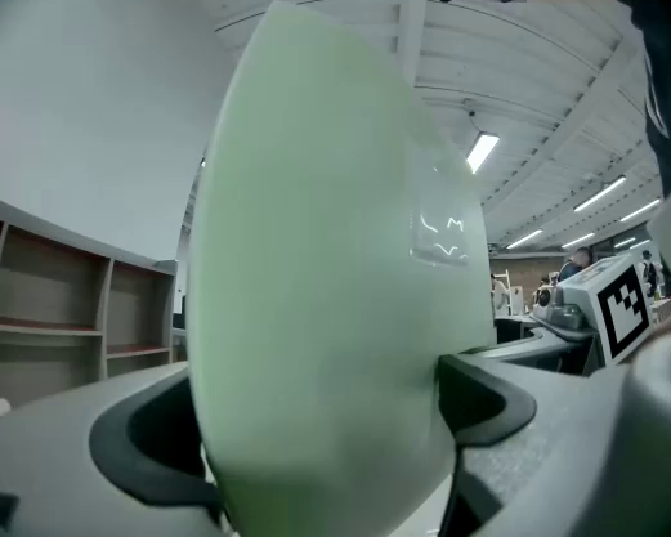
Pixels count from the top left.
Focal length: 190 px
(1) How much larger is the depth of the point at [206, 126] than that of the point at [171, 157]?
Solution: 211 millimetres
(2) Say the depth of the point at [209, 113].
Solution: 891 millimetres
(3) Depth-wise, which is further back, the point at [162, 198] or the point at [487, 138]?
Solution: the point at [487, 138]
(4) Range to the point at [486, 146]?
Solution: 1363 millimetres
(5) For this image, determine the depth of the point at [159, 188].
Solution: 627 millimetres
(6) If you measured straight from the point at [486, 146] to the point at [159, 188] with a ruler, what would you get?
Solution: 2407 millimetres
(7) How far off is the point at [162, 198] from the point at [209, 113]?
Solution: 707 millimetres
